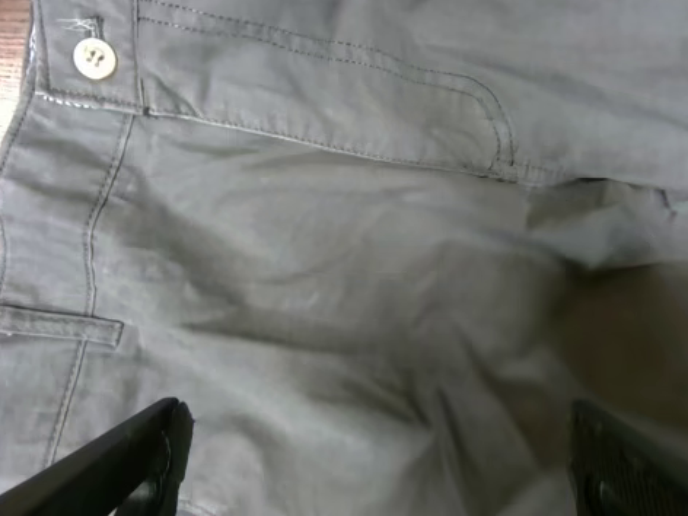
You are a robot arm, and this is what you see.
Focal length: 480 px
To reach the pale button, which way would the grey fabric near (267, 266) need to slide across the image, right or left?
left
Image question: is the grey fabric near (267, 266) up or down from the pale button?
down
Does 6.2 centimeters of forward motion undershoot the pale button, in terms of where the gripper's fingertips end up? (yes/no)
yes
